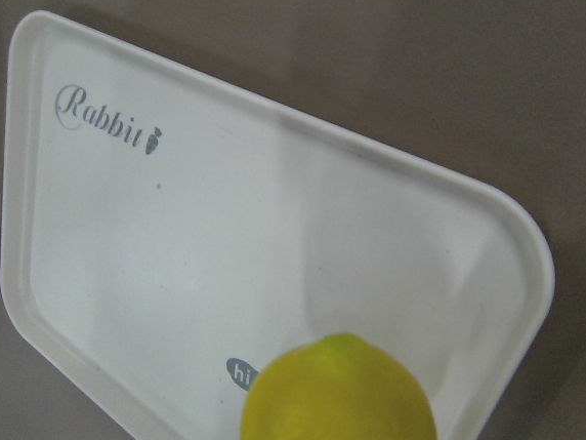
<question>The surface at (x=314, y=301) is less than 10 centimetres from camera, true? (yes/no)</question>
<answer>No</answer>
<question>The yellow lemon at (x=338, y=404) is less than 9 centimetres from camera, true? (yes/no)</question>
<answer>No</answer>
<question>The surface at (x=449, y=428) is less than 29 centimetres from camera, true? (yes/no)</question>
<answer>Yes</answer>
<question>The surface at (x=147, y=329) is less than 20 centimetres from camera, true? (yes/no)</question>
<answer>No</answer>
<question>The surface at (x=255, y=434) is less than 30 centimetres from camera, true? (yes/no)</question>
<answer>Yes</answer>
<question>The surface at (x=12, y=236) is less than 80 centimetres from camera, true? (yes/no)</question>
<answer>Yes</answer>
